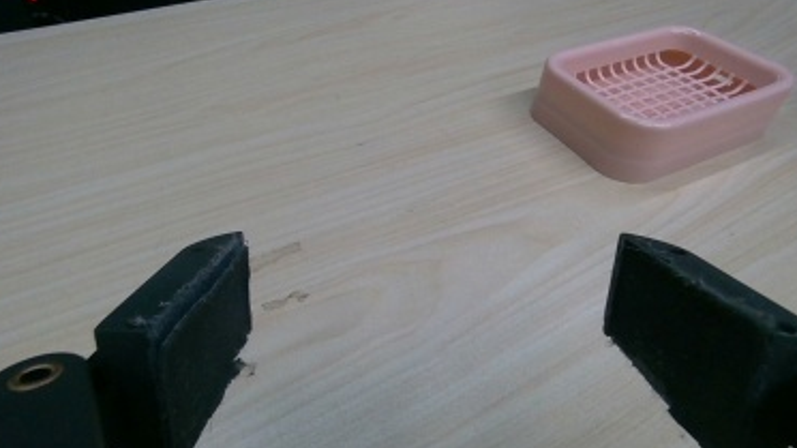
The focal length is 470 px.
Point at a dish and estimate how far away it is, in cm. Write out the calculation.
Pixel: (665, 101)
Edge pixels: (549, 130), (788, 71)
Size in pixels = √((788 - 549)² + (130 - 71)²) = 246 px
Physical size ≈ 13.2 cm
Distance = focal length × physical size / size in pixels = 470 × 13.2 / 246 = 25.2 cm
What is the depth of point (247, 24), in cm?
36.9
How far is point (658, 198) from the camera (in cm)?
23.4
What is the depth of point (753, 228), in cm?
22.0
